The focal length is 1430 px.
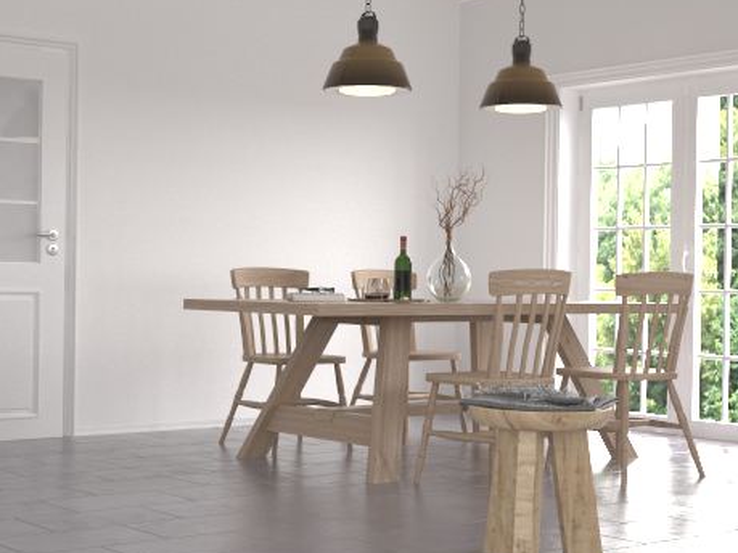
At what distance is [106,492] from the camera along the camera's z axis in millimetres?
5526

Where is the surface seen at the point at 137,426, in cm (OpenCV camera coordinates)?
(-126, 82, 766)

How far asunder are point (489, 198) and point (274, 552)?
487 centimetres

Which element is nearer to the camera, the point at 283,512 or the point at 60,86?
the point at 283,512

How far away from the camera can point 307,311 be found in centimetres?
579

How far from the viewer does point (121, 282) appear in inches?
299

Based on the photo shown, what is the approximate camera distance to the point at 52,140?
24.0 ft

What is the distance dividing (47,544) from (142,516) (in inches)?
23.1

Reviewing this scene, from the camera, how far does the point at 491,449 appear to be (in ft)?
20.5

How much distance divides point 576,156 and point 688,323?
4.22 ft

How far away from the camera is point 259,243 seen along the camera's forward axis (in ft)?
26.9

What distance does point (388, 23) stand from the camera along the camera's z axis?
880 centimetres

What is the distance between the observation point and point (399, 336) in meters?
6.29

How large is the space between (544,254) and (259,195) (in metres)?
1.76

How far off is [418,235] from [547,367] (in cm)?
320

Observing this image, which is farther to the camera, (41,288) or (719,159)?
(719,159)

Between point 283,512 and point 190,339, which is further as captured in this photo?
point 190,339

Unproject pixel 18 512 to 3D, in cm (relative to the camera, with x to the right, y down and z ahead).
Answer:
(-125, 84, 503)

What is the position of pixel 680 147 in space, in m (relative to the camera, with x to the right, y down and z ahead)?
(1.74, -0.72, 8.11)

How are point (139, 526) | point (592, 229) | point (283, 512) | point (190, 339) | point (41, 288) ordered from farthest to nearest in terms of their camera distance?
point (592, 229)
point (190, 339)
point (41, 288)
point (283, 512)
point (139, 526)

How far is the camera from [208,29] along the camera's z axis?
7940 millimetres

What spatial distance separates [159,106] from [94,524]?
11.3 ft

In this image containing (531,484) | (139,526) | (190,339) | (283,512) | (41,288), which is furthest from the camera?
(190,339)
